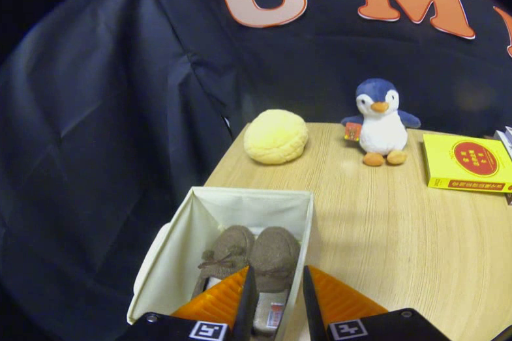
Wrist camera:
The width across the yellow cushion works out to 155 millimeters.
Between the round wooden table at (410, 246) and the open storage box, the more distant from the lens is the round wooden table.
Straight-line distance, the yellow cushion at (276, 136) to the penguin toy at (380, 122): 242 millimeters.
